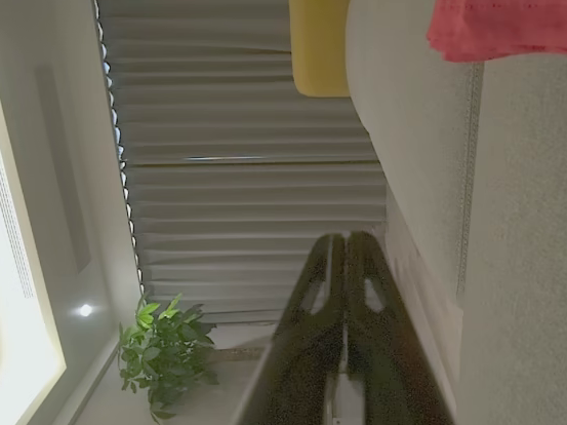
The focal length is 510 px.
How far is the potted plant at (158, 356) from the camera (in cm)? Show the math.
Actual size ≈ 66.7 cm
Edges: (123, 384), (203, 322)
Apparent size = √((203 − 123)² + (384 − 322)²) = 101 px
Depth = focal length × actual size ÷ apparent size = 510 × 66.7 ÷ 101 = 336.8 cm
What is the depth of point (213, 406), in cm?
339.0
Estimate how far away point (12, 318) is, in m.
3.187
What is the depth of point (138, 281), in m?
4.137
